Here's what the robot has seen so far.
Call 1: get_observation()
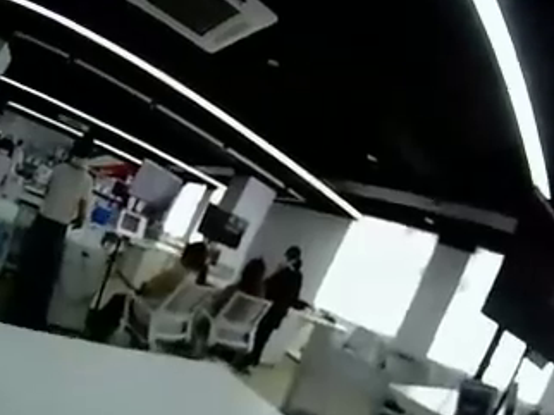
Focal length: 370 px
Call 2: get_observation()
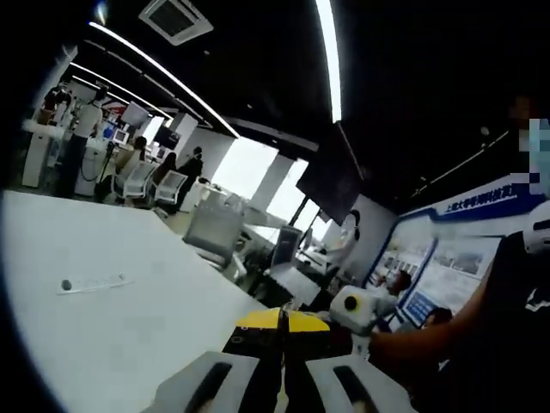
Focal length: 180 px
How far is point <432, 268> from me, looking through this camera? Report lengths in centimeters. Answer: roughly 157 cm
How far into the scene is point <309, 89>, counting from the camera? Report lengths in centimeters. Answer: roughly 218 cm
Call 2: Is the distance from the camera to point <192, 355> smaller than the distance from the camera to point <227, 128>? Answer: yes
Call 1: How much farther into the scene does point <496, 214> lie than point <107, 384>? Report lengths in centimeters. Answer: roughly 301 cm
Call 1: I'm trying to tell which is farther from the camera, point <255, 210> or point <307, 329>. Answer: point <255, 210>
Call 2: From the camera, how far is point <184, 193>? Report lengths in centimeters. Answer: roughly 308 cm
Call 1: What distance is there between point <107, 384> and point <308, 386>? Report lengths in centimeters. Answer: roughly 102 cm
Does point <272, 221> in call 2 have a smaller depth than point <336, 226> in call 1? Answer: yes
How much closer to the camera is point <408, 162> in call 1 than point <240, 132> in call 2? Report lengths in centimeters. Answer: 109 cm
